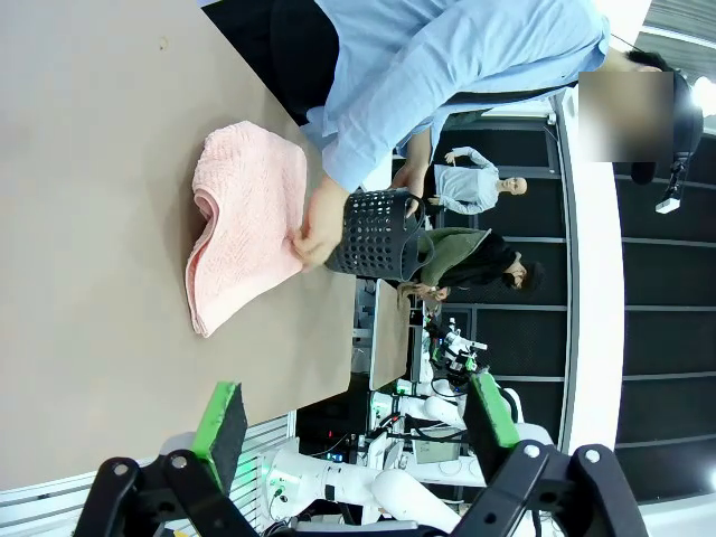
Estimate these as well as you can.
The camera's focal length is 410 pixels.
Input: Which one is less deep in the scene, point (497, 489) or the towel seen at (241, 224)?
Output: point (497, 489)
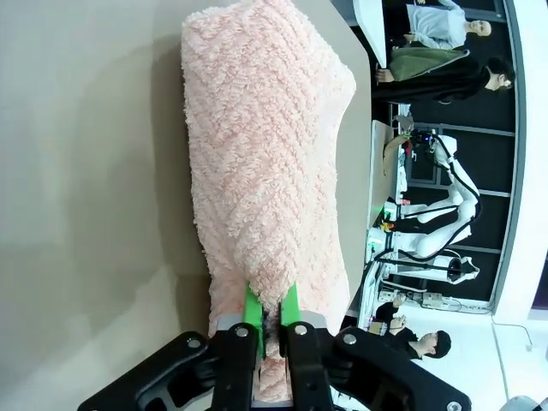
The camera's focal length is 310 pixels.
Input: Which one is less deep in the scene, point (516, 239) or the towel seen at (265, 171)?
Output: towel seen at (265, 171)
